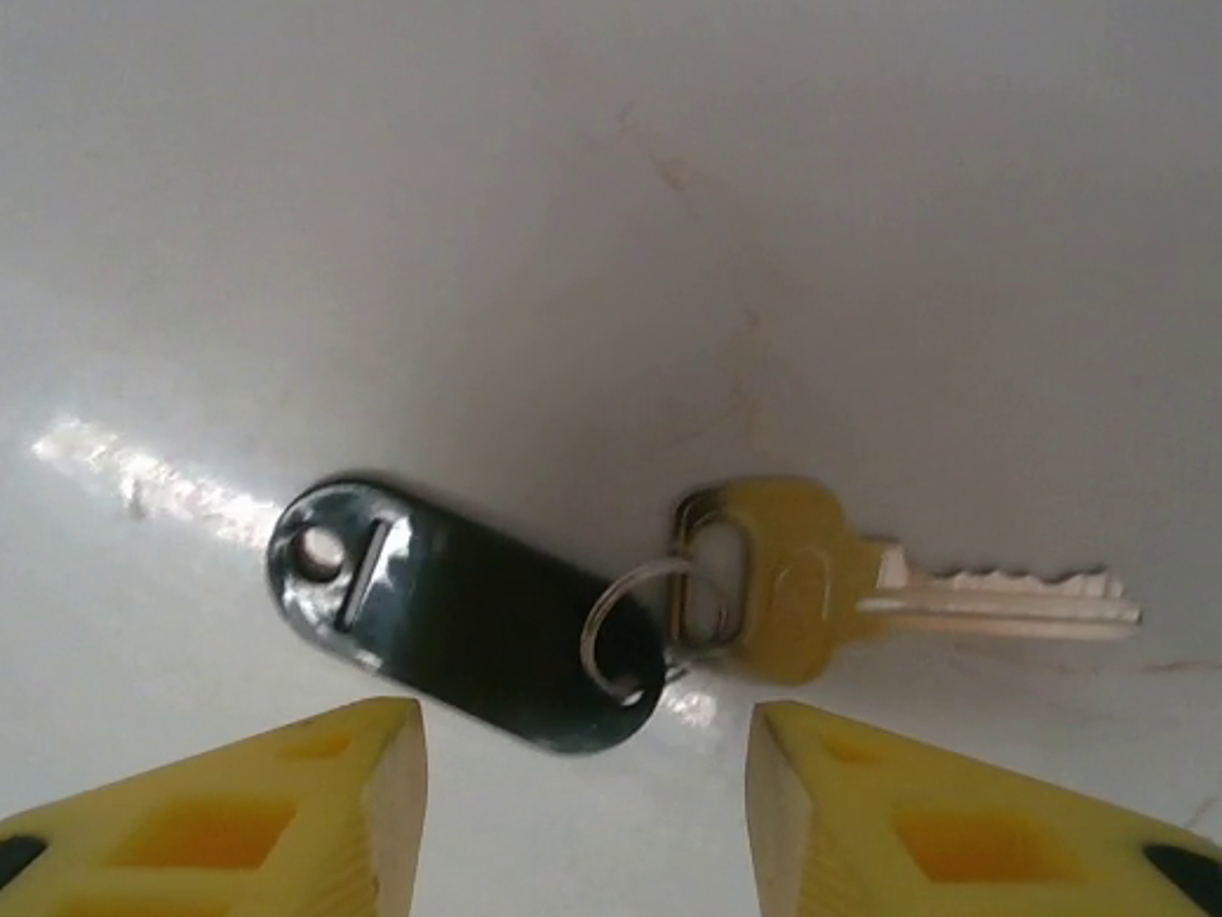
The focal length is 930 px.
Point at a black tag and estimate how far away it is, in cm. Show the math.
Pixel: (424, 596)
Endpoints: (275, 529), (657, 700)
Size in the image = sqrt((657 - 275)**2 + (700 - 529)**2) = 419 px
Real size ~ 4.9 cm
Depth = focal length * real size / size in the image = 930 * 4.9 / 419 = 10.9 cm
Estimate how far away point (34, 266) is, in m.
0.104
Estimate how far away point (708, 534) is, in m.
0.104
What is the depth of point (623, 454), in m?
0.104
